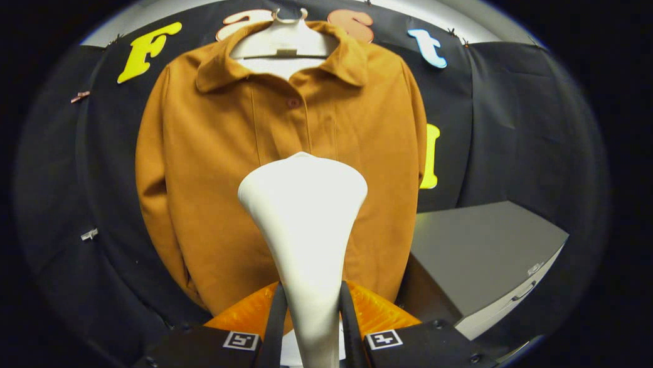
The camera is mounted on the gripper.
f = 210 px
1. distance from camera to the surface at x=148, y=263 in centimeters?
51.5 centimeters
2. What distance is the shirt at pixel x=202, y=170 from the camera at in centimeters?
21.6 centimeters
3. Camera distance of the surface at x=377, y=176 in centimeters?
26.9 centimeters
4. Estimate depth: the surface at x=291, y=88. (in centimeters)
20.8 centimeters
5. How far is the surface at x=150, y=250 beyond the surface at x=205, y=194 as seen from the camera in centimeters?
29.0 centimeters
